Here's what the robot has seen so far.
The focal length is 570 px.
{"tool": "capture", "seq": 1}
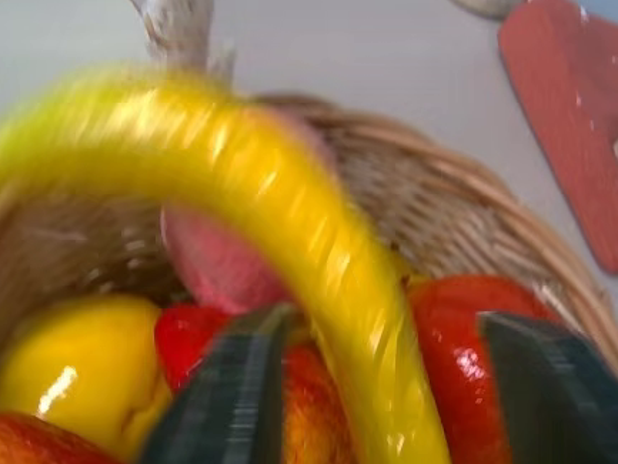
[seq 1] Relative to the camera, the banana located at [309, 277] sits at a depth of 117 millimeters.
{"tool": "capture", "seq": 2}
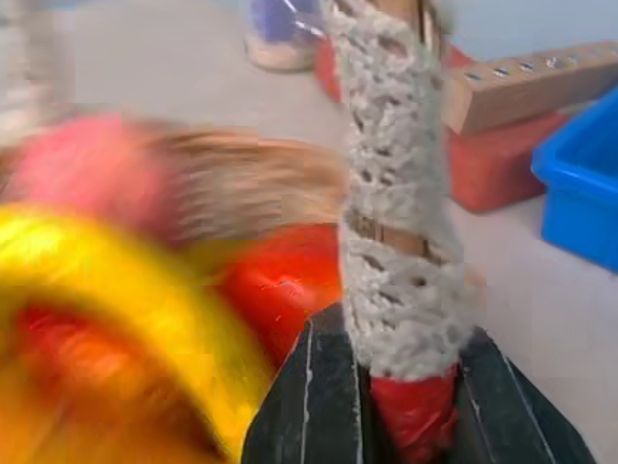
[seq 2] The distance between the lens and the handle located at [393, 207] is 61 millimeters.
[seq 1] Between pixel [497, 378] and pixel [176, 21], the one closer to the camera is pixel [497, 378].
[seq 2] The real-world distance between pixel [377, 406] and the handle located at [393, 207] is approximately 25 millimeters.
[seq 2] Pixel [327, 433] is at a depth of 60 millimeters.
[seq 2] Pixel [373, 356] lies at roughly 66 millimeters from the camera.
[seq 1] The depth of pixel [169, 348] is 151 millimeters.
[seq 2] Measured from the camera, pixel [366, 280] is 64 millimeters away.
